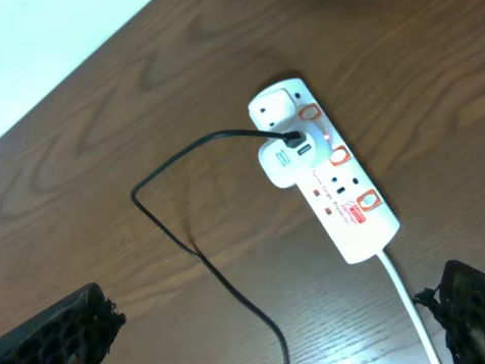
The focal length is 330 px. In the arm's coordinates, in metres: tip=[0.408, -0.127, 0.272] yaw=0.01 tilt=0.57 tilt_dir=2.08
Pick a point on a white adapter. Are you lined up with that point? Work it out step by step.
White adapter: pixel (315, 164)
Going straight down, the gripper lands at: (335, 228)
Offset right in the image ≈ -0.017 m
Offset up in the image ≈ 0.063 m
Image right, in the arm's axes = (cos(yaw), sin(yaw)) = (cos(0.01), sin(0.01)) = (1.000, 0.010)
Image up, in the arm's axes = (-sin(yaw), cos(yaw)) = (-0.010, 1.000)
Move = offset right × image right + offset up × image up = -0.017 × (1.000, 0.010) + 0.063 × (-0.010, 1.000) = (-0.018, 0.063) m
New position = tip + move = (0.408, -0.127) + (-0.018, 0.063) = (0.390, -0.064) m
Length of the move = √((-0.018)² + 0.063²) = 0.066 m
Lined up (within 0.02 m)? 0.066 ≥ 0.02, so no
